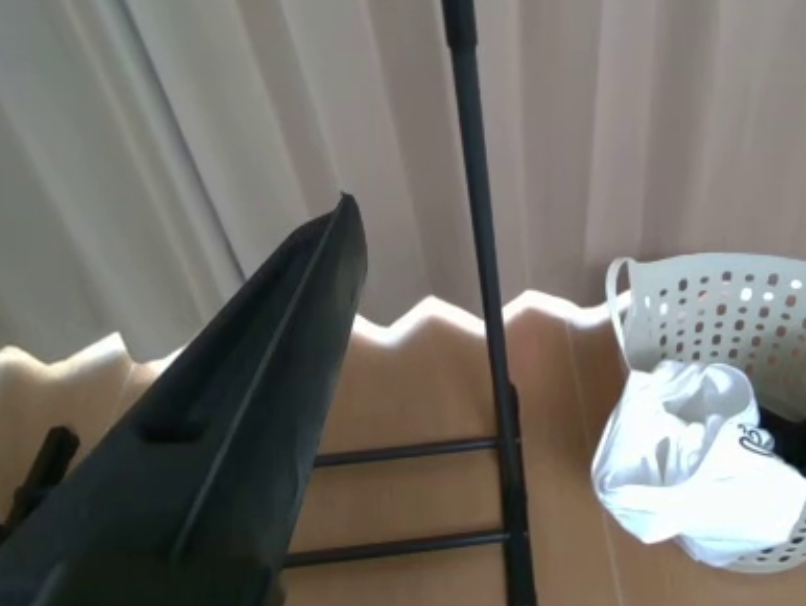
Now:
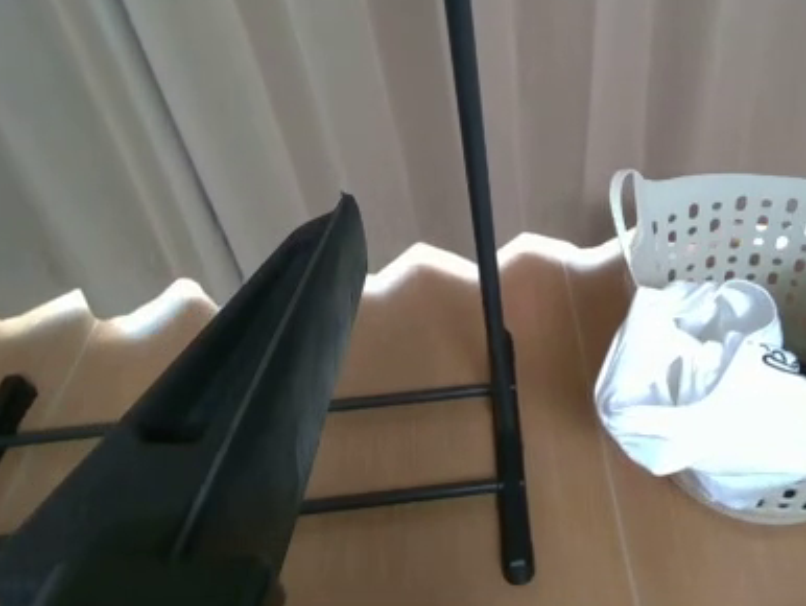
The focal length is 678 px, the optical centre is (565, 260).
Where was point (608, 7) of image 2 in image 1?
[607, 96]
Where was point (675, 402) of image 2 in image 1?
[663, 479]
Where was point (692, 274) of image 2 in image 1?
[681, 339]
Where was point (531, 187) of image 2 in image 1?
[535, 248]
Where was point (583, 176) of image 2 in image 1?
[584, 240]
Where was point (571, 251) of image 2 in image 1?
[572, 310]
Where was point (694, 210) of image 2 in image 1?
[683, 284]
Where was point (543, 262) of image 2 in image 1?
[547, 318]
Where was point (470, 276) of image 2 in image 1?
[478, 330]
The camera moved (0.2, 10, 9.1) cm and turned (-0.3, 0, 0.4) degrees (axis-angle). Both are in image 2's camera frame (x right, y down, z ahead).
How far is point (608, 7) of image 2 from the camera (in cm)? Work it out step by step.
Match in image 1: (607, 96)
Lens distortion: small
With the camera's turn undone = (607, 96) rotated by (0.3, 0, -0.4) degrees = (606, 92)
Parallax in y = 92 − 7 = 85 px
Pixels from centre = 92 − 260 = -168 px
Depth = (focal length × move down − pixels from centre × move ahead) ÷ parallax = (678 × 10 − (-168) × 9.1) ÷ 85 = (6780 − (-1528.8)) ÷ 85 = 8308.8 ÷ 85 = 97.8 cm
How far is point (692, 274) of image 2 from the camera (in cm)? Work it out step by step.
Match in image 1: (681, 339)
Lens distortion: small
With the camera's turn undone = (681, 339) rotated by (0.3, 0, -0.4) degrees = (681, 335)
Parallax in y = 335 − 274 = 61 px
Pixels from centre = 335 − 260 = 75 px
Depth = (focal length × move down − pixels from centre × move ahead) ÷ parallax = (678 × 10 − 75 × 9.1) ÷ 61 = (6780 − 682.5) ÷ 61 = 6097.5 ÷ 61 = 100.0 cm
